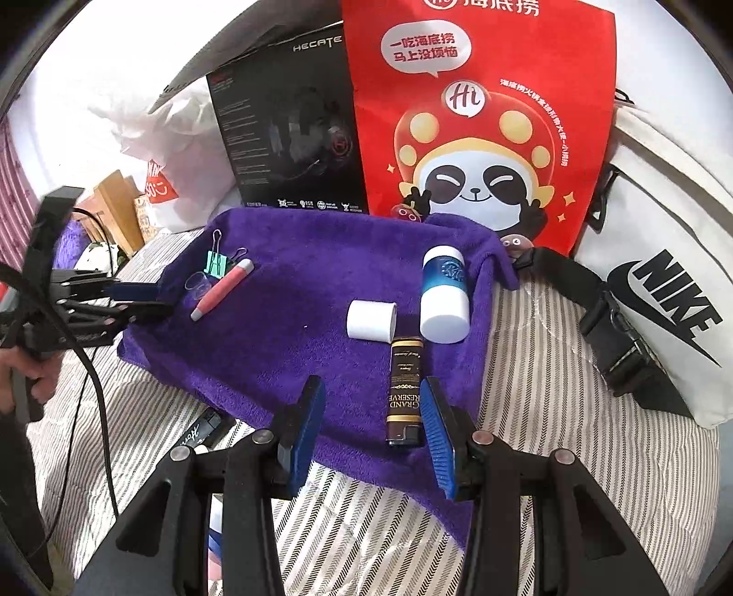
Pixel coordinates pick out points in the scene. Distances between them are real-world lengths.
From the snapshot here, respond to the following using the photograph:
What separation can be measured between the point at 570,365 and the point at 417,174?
0.214 m

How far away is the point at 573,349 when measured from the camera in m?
0.190

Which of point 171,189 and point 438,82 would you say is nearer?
point 438,82

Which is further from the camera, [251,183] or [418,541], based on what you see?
[251,183]

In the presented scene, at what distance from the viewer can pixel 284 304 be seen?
245 mm

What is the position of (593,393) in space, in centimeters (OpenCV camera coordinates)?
(17.3, 6.4, 16.2)

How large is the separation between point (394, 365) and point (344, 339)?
48 mm

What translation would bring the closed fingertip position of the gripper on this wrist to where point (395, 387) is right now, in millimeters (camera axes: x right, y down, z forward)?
(13, 13, 46)

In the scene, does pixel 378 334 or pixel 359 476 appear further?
pixel 378 334

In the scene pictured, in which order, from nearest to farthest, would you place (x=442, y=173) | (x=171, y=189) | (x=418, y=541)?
(x=418, y=541) < (x=442, y=173) < (x=171, y=189)

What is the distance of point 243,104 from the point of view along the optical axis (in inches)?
9.67

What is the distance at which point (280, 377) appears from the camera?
0.651ft

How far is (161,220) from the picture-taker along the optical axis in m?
0.364

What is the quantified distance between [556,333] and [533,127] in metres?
0.173

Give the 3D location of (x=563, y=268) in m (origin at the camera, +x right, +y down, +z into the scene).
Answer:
(0.180, -0.040, 0.218)

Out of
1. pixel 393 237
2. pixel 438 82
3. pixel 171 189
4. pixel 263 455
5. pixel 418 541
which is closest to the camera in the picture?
pixel 263 455

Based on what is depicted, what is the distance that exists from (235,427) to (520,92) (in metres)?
0.337

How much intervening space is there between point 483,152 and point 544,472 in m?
0.231

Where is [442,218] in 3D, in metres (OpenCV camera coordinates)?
(0.066, -0.086, 0.247)

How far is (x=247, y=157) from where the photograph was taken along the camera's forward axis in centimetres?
30.9

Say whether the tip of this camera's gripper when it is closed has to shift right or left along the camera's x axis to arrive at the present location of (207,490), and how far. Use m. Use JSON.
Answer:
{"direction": "left", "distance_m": 0.051}

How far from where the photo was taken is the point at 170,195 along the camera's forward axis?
1.005ft

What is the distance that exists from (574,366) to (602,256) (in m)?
0.110

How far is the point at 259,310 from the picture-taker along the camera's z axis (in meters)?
0.244

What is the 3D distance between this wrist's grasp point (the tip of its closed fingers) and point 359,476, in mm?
49

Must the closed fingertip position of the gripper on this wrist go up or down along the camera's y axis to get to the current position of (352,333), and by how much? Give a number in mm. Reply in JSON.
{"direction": "up", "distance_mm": 21}

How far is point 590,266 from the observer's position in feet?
0.693
